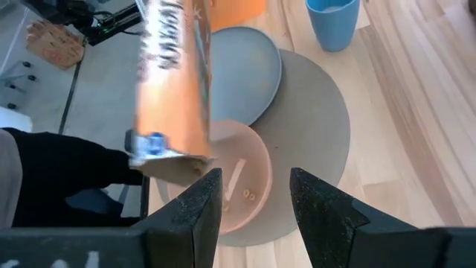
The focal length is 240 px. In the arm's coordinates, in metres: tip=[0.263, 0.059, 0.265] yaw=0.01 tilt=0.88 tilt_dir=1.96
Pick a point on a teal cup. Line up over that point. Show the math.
Teal cup: at (332, 13)
Spot straight below the gripper: (324, 224)
Error right in the image: about 0.065 m
Error up in the image: about 0.275 m
Image right, in the arm's axes = (cos(yaw), sin(yaw)) = (cos(0.01), sin(0.01)) = (1.000, 0.010)
Image up, in the arm's axes = (-sin(yaw), cos(yaw)) = (-0.010, 1.000)
Move = error right * image right + error up * image up = 0.065 * (1.000, 0.010) + 0.275 * (-0.010, 1.000) = (0.062, 0.276) m
New position = tip + move = (0.263, 0.059) + (0.062, 0.276) = (0.325, 0.335) m
Distance to move = sqrt(0.062^2 + 0.276^2) = 0.283 m
Already lined up (within 0.02 m)? 0.283 >= 0.02, so no
